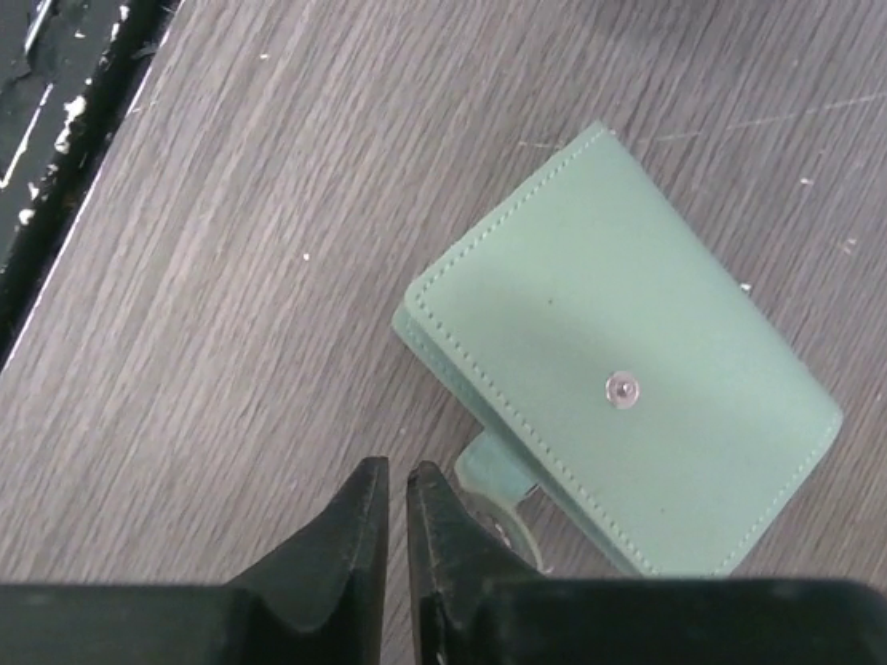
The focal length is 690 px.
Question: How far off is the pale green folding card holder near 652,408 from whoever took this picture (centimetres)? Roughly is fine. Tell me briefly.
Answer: 16 centimetres, roughly.

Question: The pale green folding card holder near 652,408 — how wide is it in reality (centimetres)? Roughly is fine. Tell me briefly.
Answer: Close to 10 centimetres.

